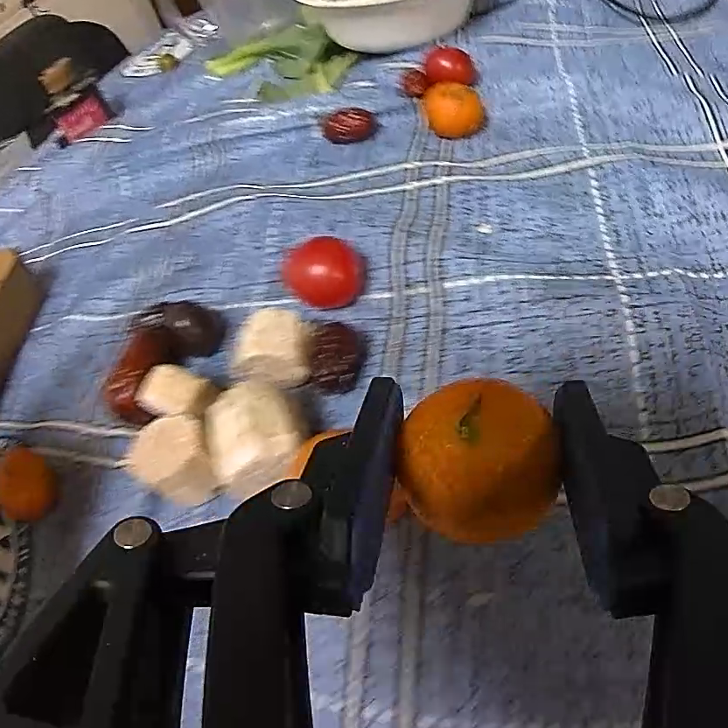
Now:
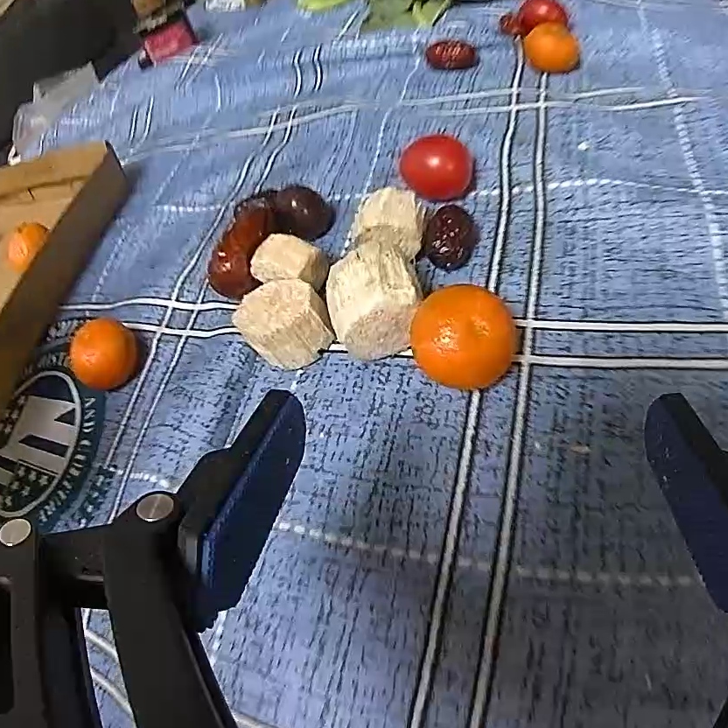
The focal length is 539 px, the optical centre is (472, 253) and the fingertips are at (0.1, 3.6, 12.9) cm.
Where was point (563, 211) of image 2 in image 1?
[460, 315]
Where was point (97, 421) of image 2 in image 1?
[30, 550]
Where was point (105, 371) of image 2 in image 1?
[30, 498]
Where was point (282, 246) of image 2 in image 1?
[166, 380]
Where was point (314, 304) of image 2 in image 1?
[203, 444]
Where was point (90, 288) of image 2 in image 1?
[11, 405]
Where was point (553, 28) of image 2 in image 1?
[453, 87]
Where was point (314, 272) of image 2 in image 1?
[201, 406]
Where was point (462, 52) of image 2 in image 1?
[359, 122]
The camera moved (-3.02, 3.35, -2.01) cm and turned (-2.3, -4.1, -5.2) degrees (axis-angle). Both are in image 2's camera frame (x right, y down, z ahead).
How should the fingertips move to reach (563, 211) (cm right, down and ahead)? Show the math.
Same point in image 1: (460, 315)
Lens distortion: small
Corrected for the turn = (460, 315) rotated by (2.3, 4.1, 5.2) degrees = (494, 294)
Parallax in y = 294 − 211 = 83 px
Pixels from centre = 294 − 253 = 41 px
Depth = (focal length × move down − pixels from centre × move ahead) / parallax = (539 × 3.35 − 41 × (-2.01)) / 83 = (1805.65 − (-82.41)) / 83 = 1888.06 / 83 = 22.7 cm
Right of the camera = (x − centre x) × depth / focal length = (563 − 472) × 22.7 / 539 = 3.8 cm
Down from the camera = (y − centre y) × depth / focal length = (211 − 253) × 22.7 / 539 = -1.8 cm
Offset = (right, down, depth) − fingertips = (3.8, -1.8, 22.7) − (0.1, 3.6, 12.9) = (3.7, -5.4, 9.8) cm
Between the fingers? no
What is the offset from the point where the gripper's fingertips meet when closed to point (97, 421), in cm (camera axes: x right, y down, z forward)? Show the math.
Same point in image 1: (30, 550)
Lens distortion: too large to triangulate
Depth by eye ≈ 19.0 cm
Right of the camera ≈ -16.9 cm
Down from the camera ≈ 7.5 cm
Offset = (right, down, depth) − fingertips = (-16.9, 7.5, 19.0) − (0.1, 3.6, 12.9) = (-17.0, 3.9, 6.1) cm
Between the fingers? no
